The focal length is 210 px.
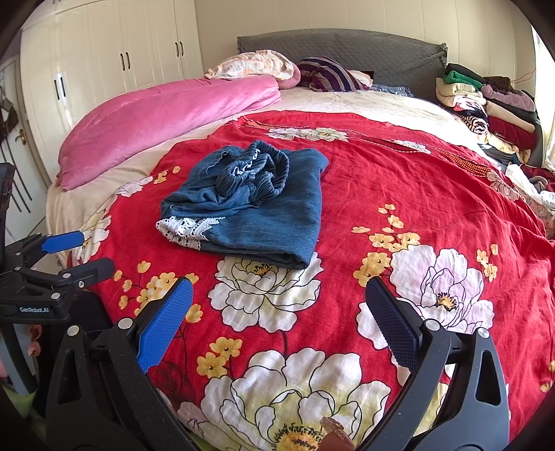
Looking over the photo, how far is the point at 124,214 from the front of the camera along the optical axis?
0.985ft

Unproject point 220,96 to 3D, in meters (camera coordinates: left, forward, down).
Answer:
(0.225, 0.725, -0.495)

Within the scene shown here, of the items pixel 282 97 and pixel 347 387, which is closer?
pixel 347 387

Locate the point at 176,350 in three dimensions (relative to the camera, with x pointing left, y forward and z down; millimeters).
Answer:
(92, 154, 118)

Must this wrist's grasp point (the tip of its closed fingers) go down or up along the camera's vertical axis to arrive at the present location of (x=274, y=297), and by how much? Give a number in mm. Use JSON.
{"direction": "down", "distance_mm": 33}

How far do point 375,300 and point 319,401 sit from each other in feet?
0.32

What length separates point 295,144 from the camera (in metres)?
0.42

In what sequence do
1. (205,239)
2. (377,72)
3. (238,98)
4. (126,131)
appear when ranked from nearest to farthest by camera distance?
(205,239) → (126,131) → (238,98) → (377,72)

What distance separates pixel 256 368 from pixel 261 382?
0.042 feet

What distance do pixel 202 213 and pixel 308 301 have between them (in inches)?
6.14

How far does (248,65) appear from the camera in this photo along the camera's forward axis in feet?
3.29

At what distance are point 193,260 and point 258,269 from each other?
0.08m

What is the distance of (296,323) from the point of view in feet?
0.55

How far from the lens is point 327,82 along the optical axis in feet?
3.94

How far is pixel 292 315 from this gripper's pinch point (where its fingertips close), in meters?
0.06

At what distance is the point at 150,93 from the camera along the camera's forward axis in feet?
2.32

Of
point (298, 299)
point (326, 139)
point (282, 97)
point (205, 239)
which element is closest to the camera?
point (298, 299)

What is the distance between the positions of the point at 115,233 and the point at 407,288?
40.0 centimetres

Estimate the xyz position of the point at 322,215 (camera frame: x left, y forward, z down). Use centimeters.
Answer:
(-5.7, 26.6, -0.8)

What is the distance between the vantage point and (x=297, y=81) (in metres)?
1.34

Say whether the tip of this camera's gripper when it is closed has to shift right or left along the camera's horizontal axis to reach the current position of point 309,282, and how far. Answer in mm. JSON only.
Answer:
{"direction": "right", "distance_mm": 30}

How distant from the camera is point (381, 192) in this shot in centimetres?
29.6

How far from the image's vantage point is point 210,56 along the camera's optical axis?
6.919ft

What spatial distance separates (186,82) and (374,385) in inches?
49.26

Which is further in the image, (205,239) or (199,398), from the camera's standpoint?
(205,239)

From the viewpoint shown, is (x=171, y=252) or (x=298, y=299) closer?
(x=298, y=299)

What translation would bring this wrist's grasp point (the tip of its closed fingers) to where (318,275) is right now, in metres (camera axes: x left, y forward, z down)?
(-0.039, 0.069, 0.015)
